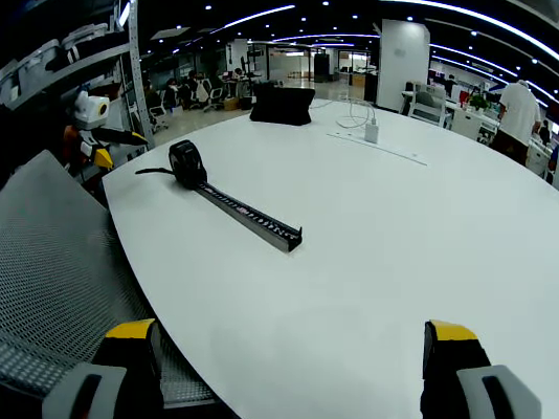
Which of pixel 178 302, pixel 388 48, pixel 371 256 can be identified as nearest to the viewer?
pixel 178 302

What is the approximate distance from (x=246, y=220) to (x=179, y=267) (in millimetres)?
111

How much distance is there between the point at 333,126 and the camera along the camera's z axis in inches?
27.22

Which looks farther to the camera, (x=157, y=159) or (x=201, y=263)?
(x=157, y=159)

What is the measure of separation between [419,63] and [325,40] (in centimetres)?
280.0

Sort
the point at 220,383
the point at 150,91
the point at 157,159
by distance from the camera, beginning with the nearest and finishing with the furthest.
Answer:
1. the point at 220,383
2. the point at 157,159
3. the point at 150,91

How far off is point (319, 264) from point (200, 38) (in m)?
7.065

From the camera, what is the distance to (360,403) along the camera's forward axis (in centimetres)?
11.9

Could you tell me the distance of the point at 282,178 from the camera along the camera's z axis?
16.18 inches

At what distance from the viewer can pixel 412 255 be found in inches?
9.56

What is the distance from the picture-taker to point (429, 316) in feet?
0.567

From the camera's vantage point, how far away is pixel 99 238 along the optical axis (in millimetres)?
295

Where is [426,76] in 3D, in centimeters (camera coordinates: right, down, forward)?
(355.9, -333.1, 385.9)

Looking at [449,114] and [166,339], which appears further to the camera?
[449,114]

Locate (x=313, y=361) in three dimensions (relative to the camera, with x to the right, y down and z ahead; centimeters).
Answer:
(2.9, 13.0, 15.6)

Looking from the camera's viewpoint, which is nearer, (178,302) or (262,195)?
(178,302)

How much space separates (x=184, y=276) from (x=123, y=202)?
28.8cm

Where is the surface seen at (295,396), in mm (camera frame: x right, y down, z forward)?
(12, 149, 132)

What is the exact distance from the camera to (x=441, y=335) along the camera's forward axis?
70 millimetres

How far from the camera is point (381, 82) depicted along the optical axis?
466.1 cm

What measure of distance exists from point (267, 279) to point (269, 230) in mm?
65

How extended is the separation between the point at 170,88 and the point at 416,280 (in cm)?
614.6

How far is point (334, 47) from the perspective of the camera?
16.752 ft
